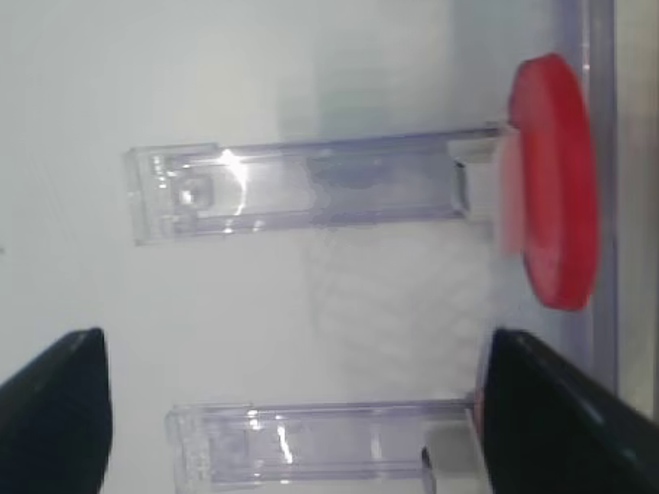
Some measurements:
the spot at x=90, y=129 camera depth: 27.7 centimetres
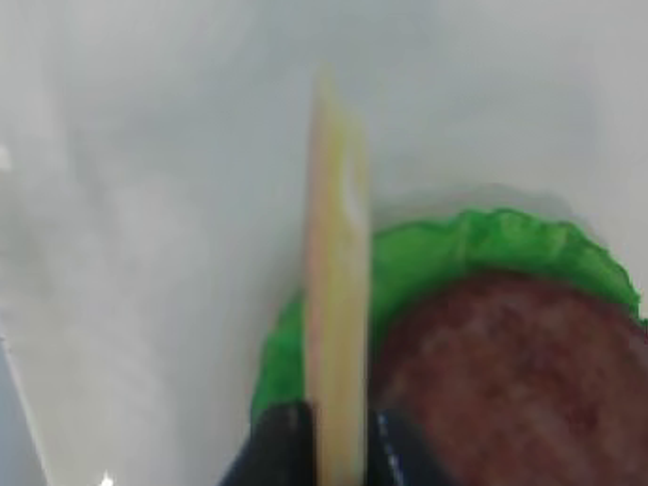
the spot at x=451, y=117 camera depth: 26.6 centimetres
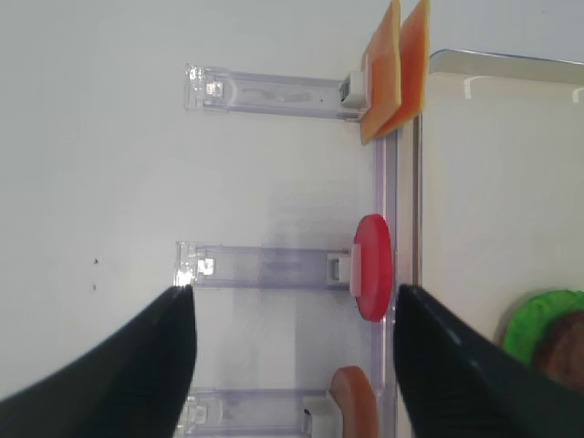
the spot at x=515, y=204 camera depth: 41.0 centimetres
